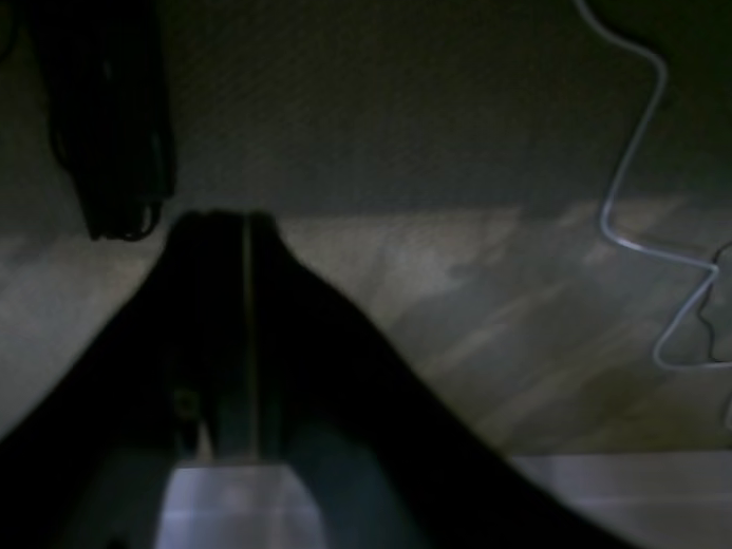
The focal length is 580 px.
### Work out how much farther the spot at pixel column 461, row 382 lies from the camera than the spot at pixel column 473, row 119 does.
34.8 centimeters

### Work out how much farther the spot at pixel column 521, row 451 lies from the camera than the spot at pixel column 709, row 300 does.
24.5 centimeters

### Depth of the spot at pixel column 686, row 343 from the viewer?
106.3 centimeters

### Range to the spot at pixel column 660, row 100?
73.8 centimeters

### Give an estimate of the distance between the spot at pixel column 686, row 343 and the spot at pixel column 461, row 382.
35.6 centimeters

